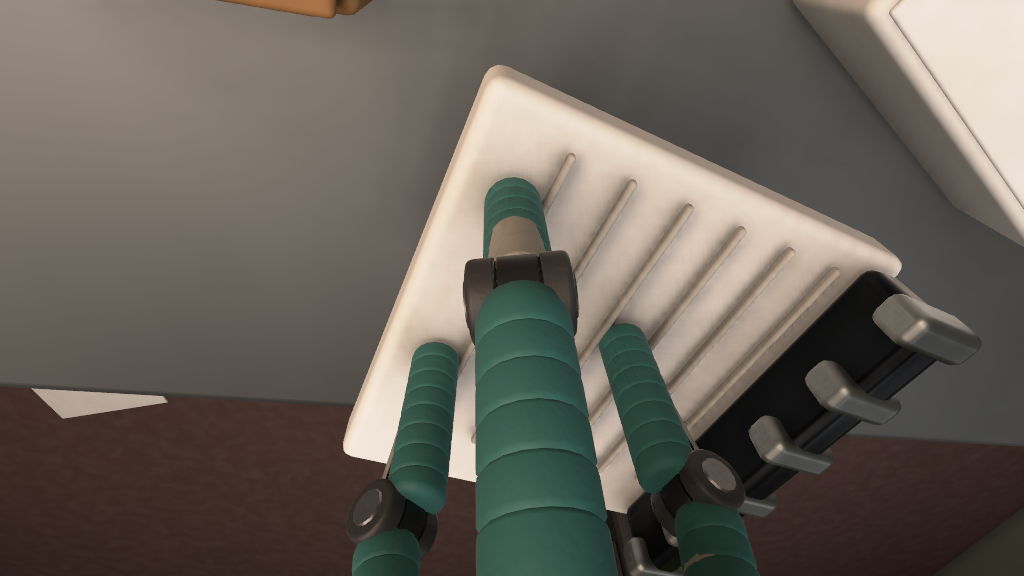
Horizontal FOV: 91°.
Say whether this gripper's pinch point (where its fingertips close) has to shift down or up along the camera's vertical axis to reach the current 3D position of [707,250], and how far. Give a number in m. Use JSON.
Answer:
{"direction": "up", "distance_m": 0.022}

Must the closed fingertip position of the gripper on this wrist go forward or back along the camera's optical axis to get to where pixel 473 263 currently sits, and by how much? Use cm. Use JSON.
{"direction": "back", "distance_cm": 5.7}

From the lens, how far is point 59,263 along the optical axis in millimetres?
284

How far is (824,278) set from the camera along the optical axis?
14.0 cm

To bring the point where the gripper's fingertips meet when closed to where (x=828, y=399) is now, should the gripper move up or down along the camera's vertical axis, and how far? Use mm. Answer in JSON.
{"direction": "down", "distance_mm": 18}

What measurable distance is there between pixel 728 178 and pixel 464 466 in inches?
5.17

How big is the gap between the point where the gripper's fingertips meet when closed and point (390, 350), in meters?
0.044

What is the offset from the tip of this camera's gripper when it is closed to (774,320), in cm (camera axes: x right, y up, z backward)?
(7.5, 0.2, -1.9)

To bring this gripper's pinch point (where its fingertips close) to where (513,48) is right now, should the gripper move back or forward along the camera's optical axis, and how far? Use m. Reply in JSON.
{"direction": "forward", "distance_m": 0.102}

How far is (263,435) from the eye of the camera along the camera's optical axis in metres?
1.485

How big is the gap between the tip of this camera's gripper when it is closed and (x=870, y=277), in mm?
97

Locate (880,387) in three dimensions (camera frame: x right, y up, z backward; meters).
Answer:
(0.096, -0.026, -0.131)

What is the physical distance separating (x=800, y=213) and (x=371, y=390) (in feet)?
0.442

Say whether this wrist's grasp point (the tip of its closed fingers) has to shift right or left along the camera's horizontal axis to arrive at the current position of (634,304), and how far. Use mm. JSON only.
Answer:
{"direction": "right", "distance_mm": 32}

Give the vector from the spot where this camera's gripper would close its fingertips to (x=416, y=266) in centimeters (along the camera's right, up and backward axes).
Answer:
(-2.9, 1.7, -0.3)

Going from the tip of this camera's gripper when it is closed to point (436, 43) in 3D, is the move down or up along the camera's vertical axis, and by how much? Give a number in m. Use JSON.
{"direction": "up", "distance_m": 0.124}

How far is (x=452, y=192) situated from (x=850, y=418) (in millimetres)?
123

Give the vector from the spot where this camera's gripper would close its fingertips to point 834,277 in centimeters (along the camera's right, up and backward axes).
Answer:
(8.5, 1.4, -0.6)

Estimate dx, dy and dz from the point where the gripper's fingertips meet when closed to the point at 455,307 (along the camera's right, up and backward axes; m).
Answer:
(-0.020, 0.006, -0.009)

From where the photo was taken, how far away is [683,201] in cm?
12.6
